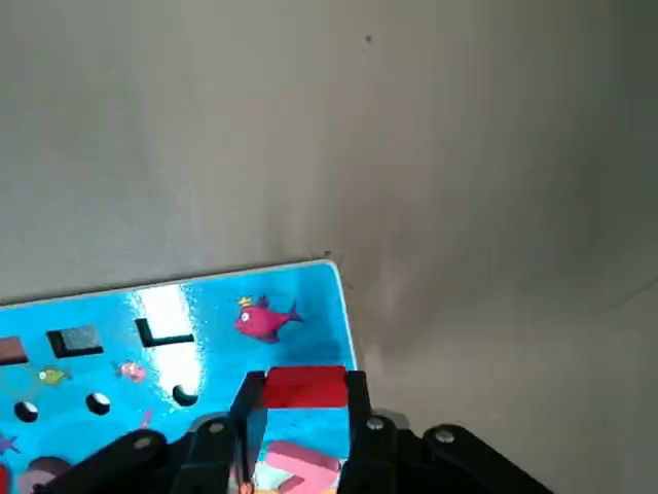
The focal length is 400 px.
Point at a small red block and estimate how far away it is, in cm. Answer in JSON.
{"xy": [304, 386], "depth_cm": 14.6}
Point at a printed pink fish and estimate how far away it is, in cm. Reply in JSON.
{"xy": [259, 321], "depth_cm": 17.1}
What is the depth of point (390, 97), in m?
0.147
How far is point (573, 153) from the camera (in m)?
0.146
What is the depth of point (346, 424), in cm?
18.1
